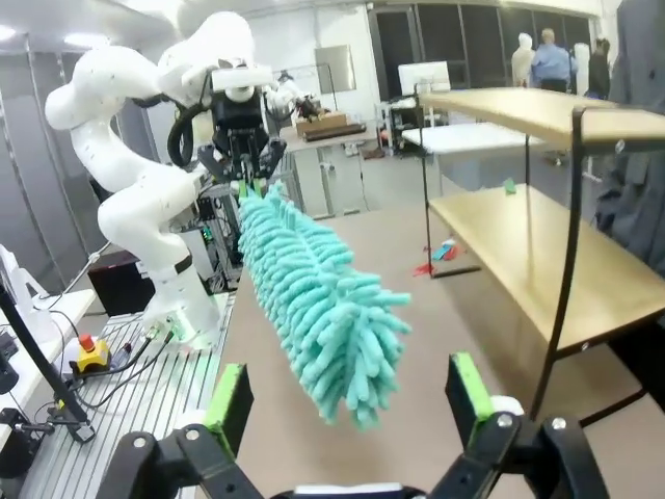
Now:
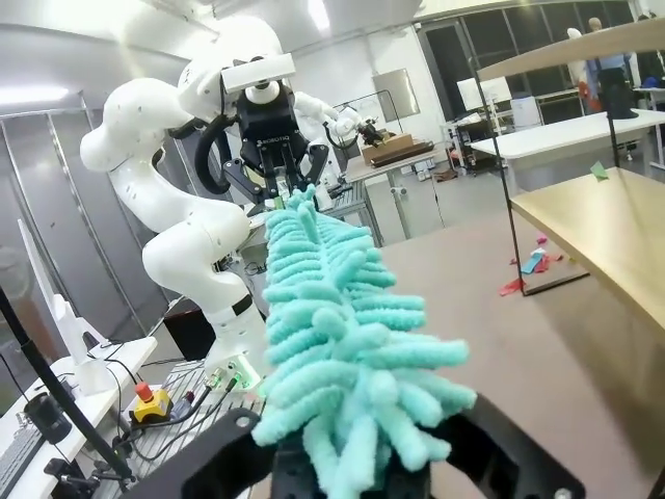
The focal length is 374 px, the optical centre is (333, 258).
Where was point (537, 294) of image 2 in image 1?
[443, 278]
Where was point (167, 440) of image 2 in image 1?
[110, 388]
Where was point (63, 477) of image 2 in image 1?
[18, 426]
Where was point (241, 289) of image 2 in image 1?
[183, 250]
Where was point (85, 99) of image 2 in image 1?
[30, 41]
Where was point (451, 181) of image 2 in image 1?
[378, 160]
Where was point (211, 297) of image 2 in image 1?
[157, 256]
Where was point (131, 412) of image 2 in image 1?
[72, 361]
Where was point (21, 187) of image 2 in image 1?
out of view
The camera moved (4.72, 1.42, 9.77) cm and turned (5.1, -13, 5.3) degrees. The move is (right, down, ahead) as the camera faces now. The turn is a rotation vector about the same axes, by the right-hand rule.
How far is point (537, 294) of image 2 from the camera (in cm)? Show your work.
Same point in image 1: (443, 278)
Lens distortion: too large to triangulate
Depth by eye ≈ 52.6 cm
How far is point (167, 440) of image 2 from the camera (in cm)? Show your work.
Same point in image 1: (110, 388)
Lens distortion: too large to triangulate
Depth by eye ≈ 70.5 cm
